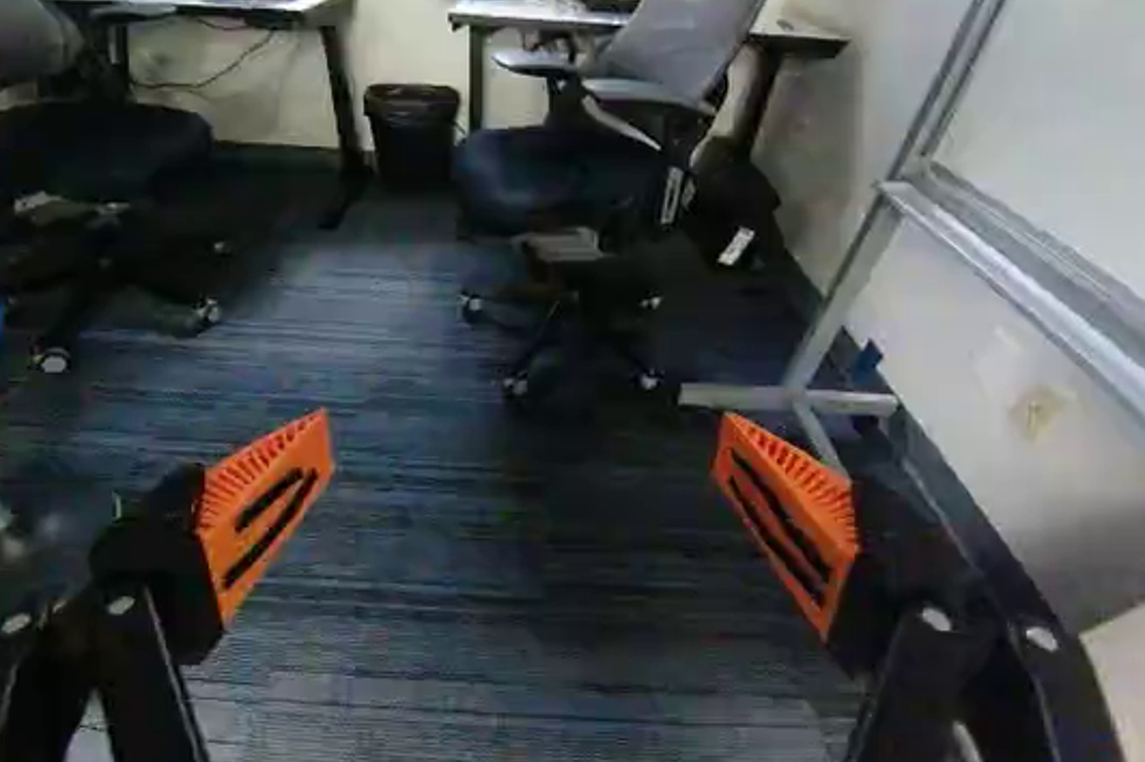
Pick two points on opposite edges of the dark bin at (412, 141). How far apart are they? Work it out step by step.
Physical span ≈ 41.5 cm
Edge pixels: (412, 85), (412, 188)
Apparent span = 188 - 85 = 103 px
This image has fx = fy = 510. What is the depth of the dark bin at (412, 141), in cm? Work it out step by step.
Depth = focal length * physical span / apparent span = 510 * 41.5 / 103 = 205.5 cm
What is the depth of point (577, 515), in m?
1.090
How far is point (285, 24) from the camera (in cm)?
162.2
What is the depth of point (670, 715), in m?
0.822
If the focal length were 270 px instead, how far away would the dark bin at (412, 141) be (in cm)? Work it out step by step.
Depth = focal length * physical span / apparent span = 270 * 41.5 / 103 = 108.8 cm
